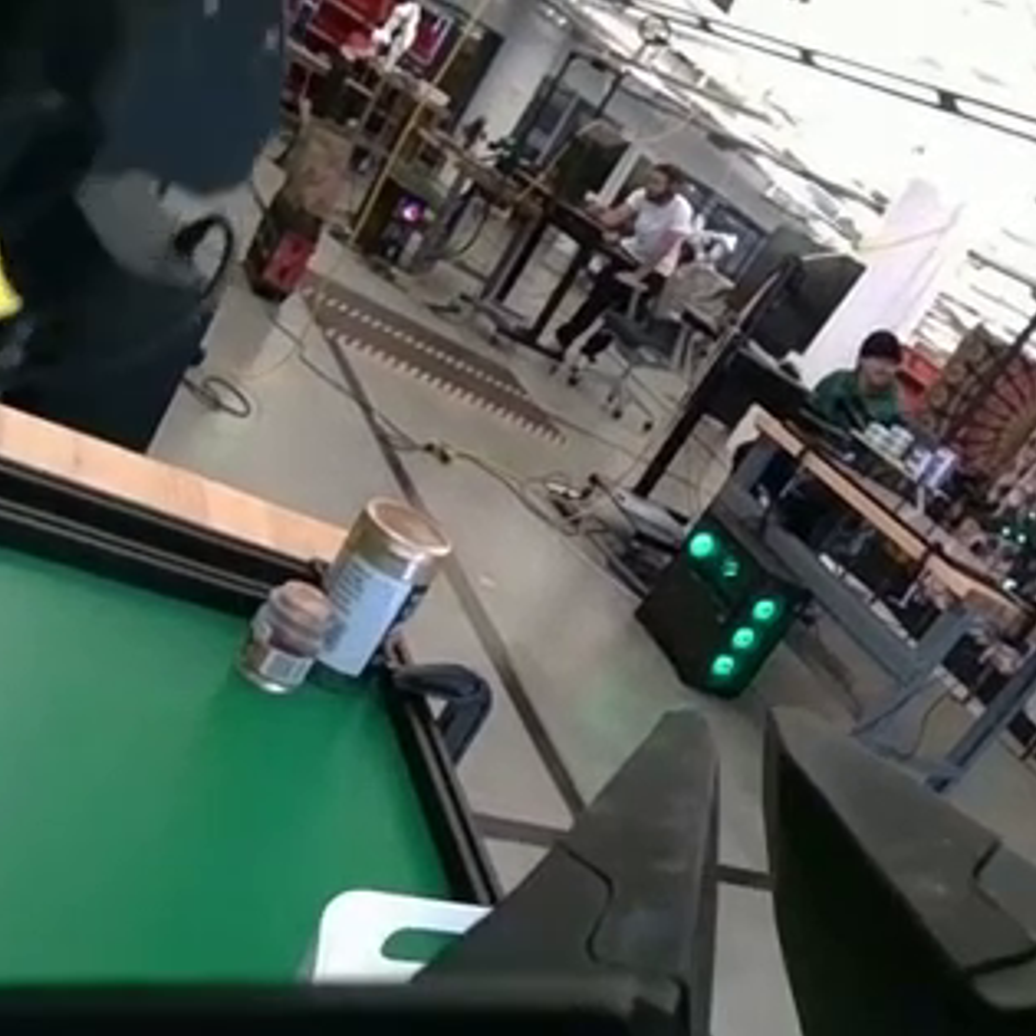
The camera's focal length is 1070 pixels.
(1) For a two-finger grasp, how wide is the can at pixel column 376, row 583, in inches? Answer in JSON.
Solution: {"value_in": 2.1}
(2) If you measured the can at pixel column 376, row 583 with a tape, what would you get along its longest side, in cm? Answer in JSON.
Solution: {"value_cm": 11.0}
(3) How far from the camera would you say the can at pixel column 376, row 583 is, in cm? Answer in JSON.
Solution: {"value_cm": 64.3}
